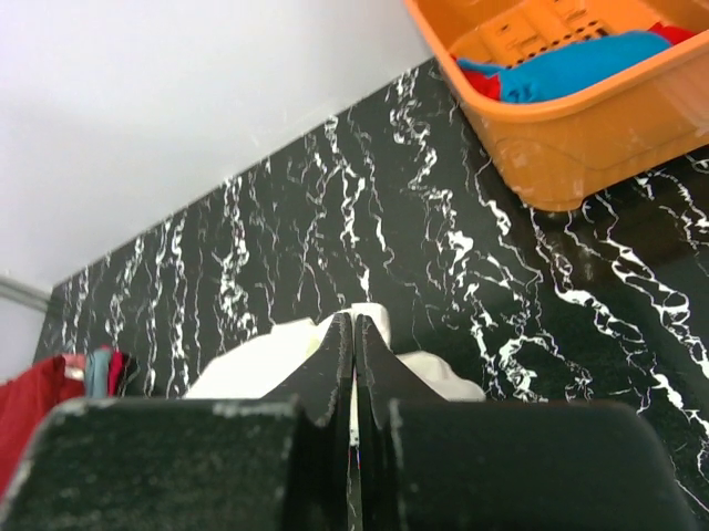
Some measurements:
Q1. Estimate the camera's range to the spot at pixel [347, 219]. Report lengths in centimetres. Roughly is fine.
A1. Around 61 centimetres

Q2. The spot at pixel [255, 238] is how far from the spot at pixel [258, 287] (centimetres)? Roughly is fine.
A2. Around 9 centimetres

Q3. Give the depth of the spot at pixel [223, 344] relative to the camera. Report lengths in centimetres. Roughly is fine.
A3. Around 61 centimetres

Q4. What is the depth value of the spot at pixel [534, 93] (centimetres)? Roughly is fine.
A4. Around 34 centimetres

